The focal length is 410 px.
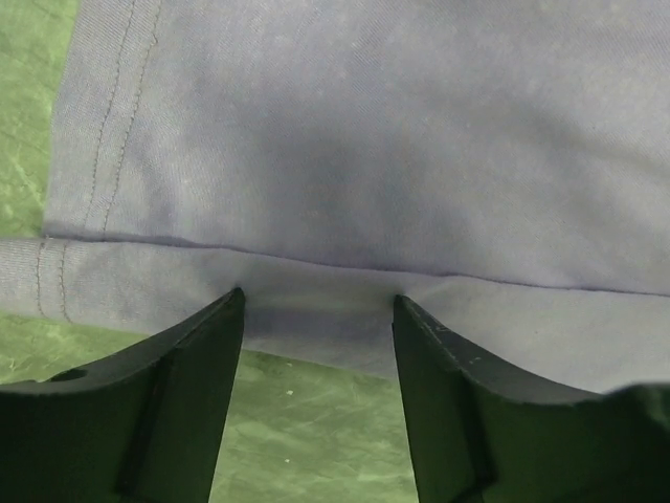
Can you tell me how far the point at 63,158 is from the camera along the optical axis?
0.126 meters

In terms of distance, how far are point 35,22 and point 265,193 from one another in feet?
0.251

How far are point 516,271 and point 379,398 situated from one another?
0.080 metres

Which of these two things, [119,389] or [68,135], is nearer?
[119,389]

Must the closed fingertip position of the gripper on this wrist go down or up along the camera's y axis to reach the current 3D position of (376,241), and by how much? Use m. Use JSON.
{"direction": "up", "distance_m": 0.022}

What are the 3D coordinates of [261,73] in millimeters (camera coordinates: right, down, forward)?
(-21, -52, 117)

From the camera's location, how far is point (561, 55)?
0.120m

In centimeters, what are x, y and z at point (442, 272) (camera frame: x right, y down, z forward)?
(4.0, 0.7, 15.1)

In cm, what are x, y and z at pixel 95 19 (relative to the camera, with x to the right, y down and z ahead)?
(-6.4, -6.4, 11.0)

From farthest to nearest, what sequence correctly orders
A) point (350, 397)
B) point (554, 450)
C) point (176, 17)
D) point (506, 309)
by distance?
1. point (350, 397)
2. point (506, 309)
3. point (176, 17)
4. point (554, 450)

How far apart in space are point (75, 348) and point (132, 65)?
110 millimetres

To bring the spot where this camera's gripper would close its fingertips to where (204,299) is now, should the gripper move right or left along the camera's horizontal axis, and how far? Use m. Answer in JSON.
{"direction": "left", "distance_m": 0.040}

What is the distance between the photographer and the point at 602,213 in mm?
144

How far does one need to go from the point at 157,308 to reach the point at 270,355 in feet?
0.157

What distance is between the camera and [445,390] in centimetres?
7.8

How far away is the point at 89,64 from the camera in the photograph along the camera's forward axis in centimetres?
11.5

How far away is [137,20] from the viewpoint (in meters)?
0.110

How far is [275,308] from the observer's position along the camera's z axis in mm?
151

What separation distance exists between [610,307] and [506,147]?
85 mm

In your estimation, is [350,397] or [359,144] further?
[350,397]

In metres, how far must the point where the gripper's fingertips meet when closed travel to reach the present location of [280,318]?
0.016

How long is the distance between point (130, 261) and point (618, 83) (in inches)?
6.56

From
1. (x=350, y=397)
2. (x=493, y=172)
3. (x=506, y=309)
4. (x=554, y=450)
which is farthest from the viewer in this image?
(x=350, y=397)

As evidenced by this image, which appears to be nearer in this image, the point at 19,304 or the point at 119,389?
the point at 119,389

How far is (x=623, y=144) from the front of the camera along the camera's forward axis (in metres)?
0.132

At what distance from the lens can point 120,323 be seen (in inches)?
5.81

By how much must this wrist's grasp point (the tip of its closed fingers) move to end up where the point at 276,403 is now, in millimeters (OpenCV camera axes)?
(-19, 48, 29)
